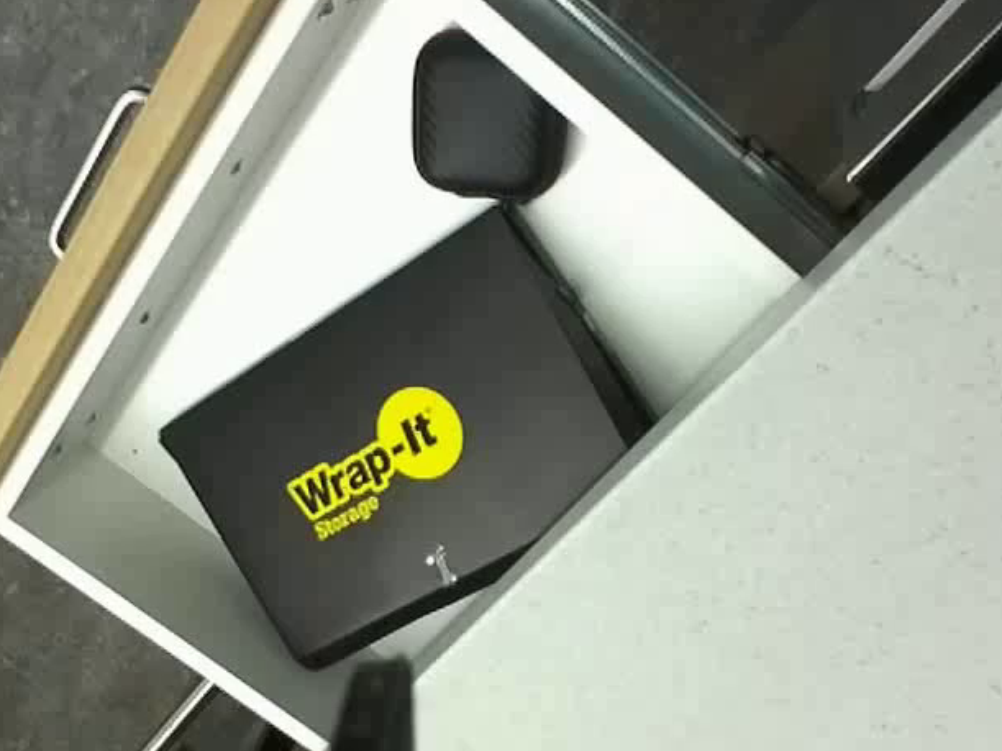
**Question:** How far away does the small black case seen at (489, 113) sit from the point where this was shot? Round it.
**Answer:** 57 cm.

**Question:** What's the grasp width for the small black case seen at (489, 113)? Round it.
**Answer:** 8 cm.

